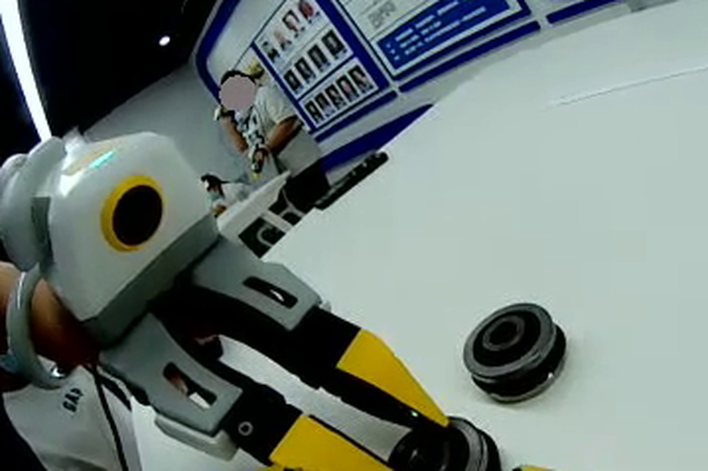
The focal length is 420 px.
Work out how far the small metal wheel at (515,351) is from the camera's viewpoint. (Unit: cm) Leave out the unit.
15.7
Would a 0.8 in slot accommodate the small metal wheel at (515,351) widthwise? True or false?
false
